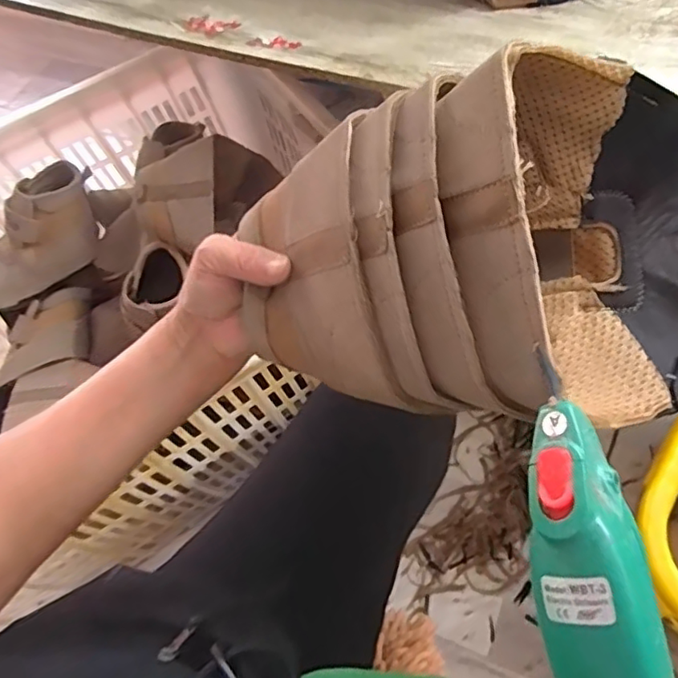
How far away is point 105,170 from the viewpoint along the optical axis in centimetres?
105.9

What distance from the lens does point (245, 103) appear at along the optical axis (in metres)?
1.077

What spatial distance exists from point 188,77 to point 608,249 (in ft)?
2.870

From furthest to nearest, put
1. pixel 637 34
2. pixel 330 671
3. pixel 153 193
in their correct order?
1. pixel 153 193
2. pixel 637 34
3. pixel 330 671

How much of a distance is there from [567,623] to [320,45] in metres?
0.669

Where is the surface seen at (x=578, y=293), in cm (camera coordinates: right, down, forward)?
(13.5, -2.6, 31.6)

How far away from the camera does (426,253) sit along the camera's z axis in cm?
26.2

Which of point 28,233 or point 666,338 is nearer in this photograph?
point 666,338

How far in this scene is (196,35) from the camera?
73.9cm

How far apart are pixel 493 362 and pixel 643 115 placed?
167 millimetres

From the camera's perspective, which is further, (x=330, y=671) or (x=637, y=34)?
(x=637, y=34)

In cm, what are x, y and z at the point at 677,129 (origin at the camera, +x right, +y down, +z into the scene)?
(19.2, -11.8, 29.9)

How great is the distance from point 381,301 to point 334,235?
0.042m

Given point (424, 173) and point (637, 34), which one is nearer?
point (424, 173)

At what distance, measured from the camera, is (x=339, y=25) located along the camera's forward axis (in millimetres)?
699

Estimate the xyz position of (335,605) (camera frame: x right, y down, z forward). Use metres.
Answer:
(0.003, 0.186, 0.463)

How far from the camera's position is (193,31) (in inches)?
29.32

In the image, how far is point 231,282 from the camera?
0.362 m

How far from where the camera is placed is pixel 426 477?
53.5 centimetres

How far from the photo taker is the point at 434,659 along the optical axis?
57.2 centimetres

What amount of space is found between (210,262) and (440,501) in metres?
0.695

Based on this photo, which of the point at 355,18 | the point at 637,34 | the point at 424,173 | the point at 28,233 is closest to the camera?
the point at 424,173

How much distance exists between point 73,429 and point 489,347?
260mm
